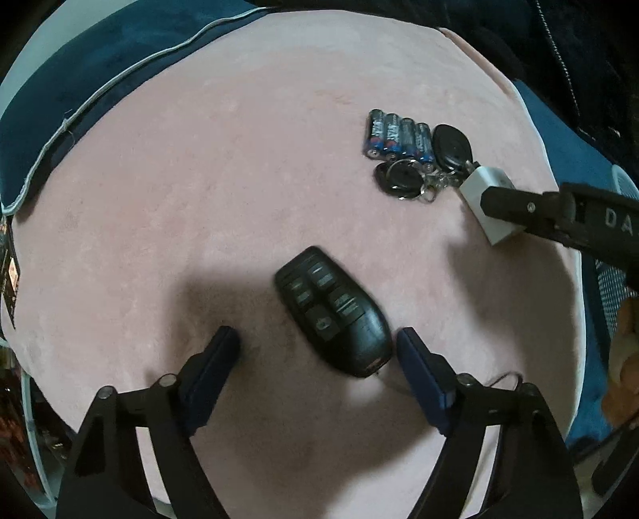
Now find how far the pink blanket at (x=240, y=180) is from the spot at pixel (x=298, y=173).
35 mm.
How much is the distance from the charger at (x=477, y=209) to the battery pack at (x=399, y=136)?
72 mm.
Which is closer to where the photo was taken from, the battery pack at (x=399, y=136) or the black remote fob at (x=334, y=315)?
The black remote fob.
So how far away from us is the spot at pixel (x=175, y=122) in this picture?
153 mm.
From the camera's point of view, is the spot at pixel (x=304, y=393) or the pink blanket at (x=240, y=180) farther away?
The pink blanket at (x=240, y=180).
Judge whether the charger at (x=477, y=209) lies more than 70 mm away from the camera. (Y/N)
Y.
